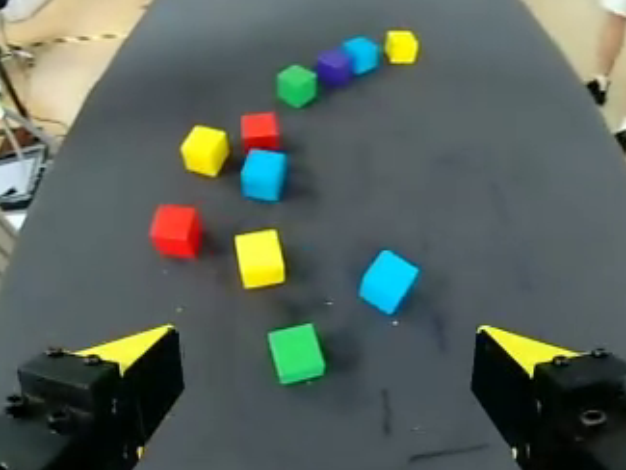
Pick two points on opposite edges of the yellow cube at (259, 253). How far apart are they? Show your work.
Physical size ≈ 4.2 cm
Opposite edges: (255, 231), (265, 286)
Size in the image = √((265 - 255)² + (286 - 231)²) = 56 px
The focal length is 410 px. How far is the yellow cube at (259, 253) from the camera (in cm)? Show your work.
Depth = focal length × physical size / size in the image = 410 × 4.2 / 56 = 30.8 cm
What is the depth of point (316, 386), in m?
0.26
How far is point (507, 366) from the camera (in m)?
0.09
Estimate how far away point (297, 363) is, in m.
0.24
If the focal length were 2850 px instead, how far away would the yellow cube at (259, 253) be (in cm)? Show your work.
Depth = focal length × physical size / size in the image = 2850 × 4.2 / 56 = 213.8 cm
